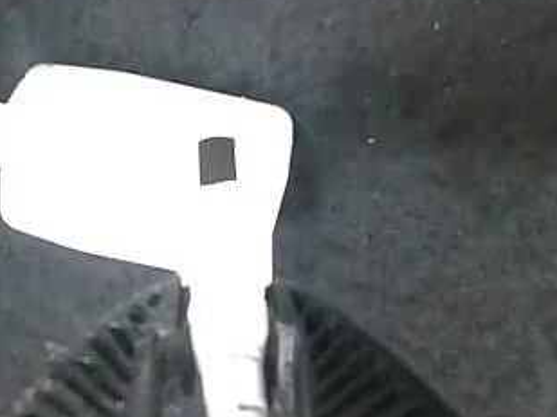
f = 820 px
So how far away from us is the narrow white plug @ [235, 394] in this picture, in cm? Approx. 12.2 cm
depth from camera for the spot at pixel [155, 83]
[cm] Approx. 14.6 cm
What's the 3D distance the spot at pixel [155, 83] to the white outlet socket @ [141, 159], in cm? Approx. 1.5 cm
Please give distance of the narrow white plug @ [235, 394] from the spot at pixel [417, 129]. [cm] Approx. 6.1 cm
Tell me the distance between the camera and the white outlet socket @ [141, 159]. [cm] Approx. 14.0 cm
